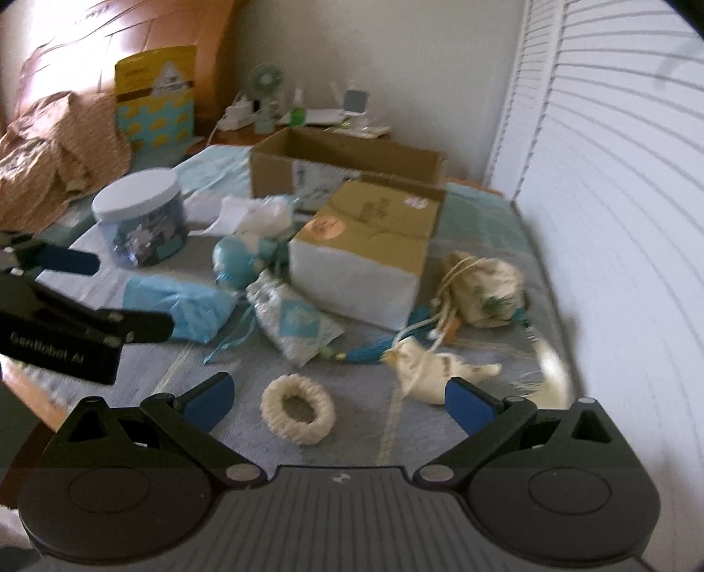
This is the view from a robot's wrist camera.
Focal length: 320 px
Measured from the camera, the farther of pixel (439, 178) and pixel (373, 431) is pixel (439, 178).
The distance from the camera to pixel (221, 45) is 27.7 in.
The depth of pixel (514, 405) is 3.3 in.
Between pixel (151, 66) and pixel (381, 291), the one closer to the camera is pixel (381, 291).
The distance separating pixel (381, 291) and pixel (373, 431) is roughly 3.8 in.
